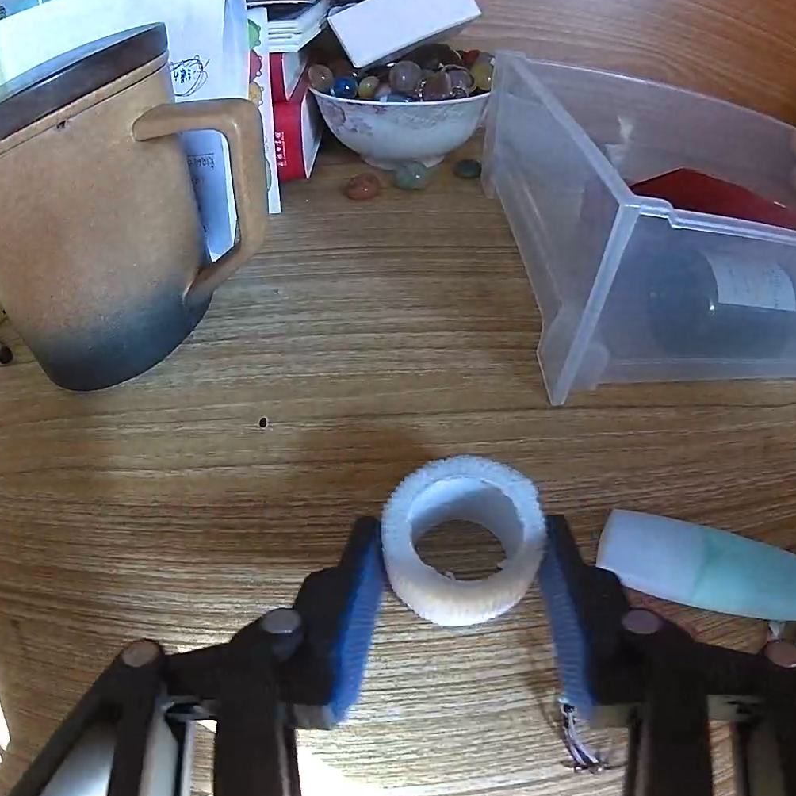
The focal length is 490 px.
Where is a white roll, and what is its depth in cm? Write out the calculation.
Position in the image: (478, 490)
Edges: (384, 555), (545, 525)
Size in the image = √((545 - 384)² + (555 - 525)²) = 164 px
True size ≈ 3.9 cm
Depth = focal length · true size / size in the image = 490 · 3.9 / 164 = 11.7 cm
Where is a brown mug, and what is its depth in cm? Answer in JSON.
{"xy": [121, 236], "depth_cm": 11.3}
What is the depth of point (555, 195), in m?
0.152
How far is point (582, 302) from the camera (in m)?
0.133
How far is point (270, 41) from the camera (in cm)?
16.0
